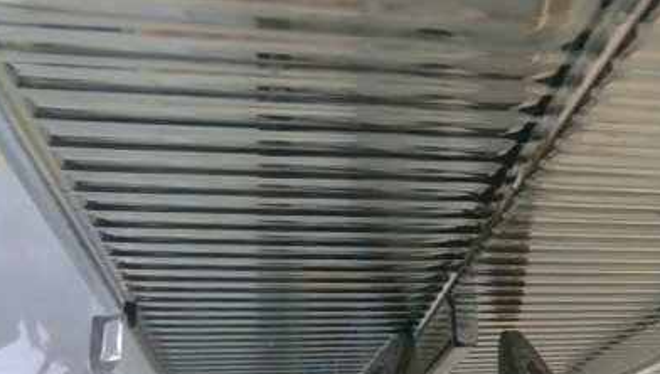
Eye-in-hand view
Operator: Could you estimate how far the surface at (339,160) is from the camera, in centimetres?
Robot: It's 10.3 cm away.
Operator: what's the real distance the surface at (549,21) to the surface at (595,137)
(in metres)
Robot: Roughly 0.025 m.
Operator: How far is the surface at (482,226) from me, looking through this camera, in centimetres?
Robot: Depth: 12.0 cm.
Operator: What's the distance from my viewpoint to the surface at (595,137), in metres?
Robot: Estimated at 0.096 m.
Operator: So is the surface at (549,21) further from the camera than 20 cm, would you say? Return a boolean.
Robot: false
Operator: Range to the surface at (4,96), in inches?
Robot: I'd estimate 3.6 in.
